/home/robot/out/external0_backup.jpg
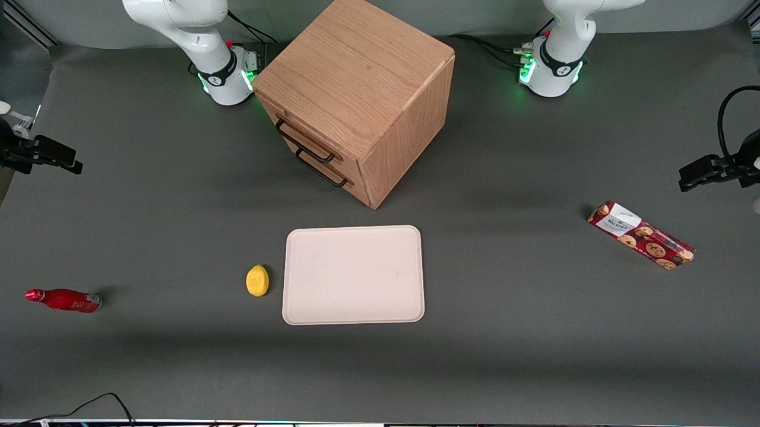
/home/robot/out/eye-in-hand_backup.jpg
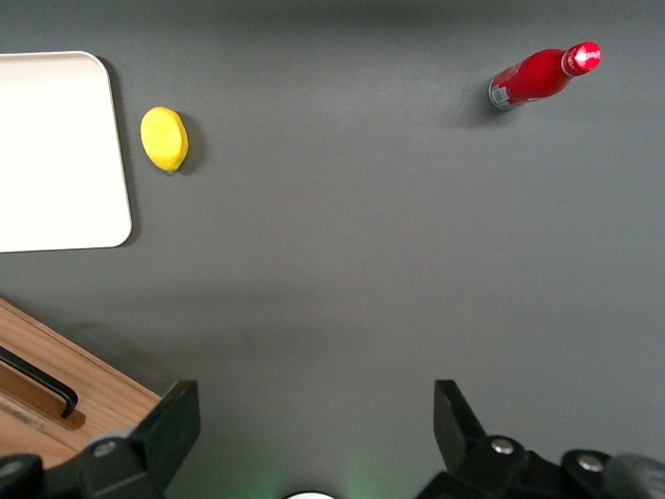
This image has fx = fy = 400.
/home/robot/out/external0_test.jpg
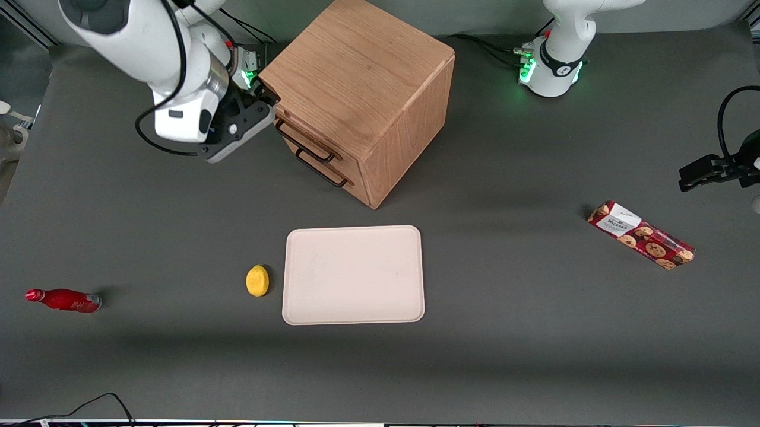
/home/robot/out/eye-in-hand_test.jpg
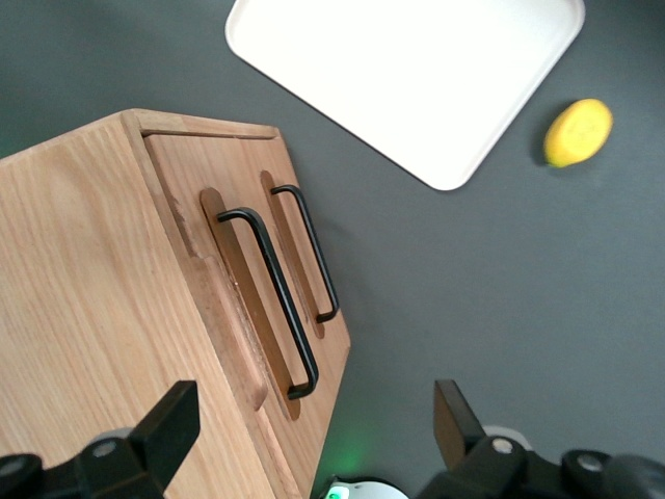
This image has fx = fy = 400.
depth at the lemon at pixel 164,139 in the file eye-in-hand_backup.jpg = 528 mm
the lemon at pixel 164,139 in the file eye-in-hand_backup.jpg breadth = 59 mm
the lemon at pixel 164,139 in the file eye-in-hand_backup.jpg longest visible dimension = 85 mm
